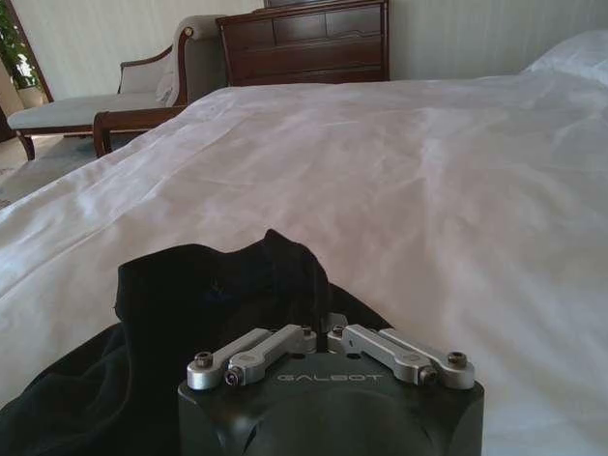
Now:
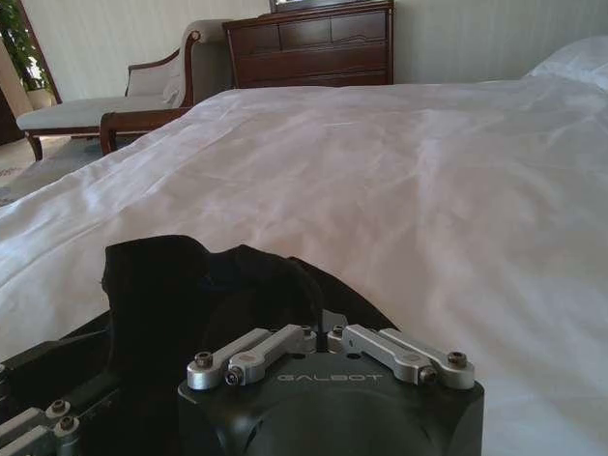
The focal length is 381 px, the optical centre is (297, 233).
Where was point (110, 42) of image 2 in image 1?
[102, 38]
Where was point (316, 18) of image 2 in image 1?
[310, 13]
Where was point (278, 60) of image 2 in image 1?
[273, 56]
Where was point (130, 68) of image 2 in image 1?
[123, 65]
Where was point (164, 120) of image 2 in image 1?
[159, 119]
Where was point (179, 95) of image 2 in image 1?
[172, 92]
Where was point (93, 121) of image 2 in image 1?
[86, 119]
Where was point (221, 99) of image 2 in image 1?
[217, 97]
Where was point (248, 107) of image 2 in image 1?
[245, 106]
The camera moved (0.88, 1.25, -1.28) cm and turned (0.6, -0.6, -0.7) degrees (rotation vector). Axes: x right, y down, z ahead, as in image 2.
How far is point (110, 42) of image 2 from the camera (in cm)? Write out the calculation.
In image 1: (102, 38)
Lens distortion: small
Without the rotation = (102, 38) rotated by (-0.6, 0.6, 0.7) degrees = (110, 42)
Disparity in x = 110 − 110 = 0 px, too small to triangulate
Depth by eye ≈ 333.9 cm
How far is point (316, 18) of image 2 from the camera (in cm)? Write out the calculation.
In image 1: (310, 13)
Lens distortion: small
Without the rotation = (310, 13) rotated by (-0.6, 0.6, 0.7) degrees = (317, 18)
Disparity in x = 317 − 316 = 1 px, too small to triangulate
Depth by eye ≈ 243.6 cm
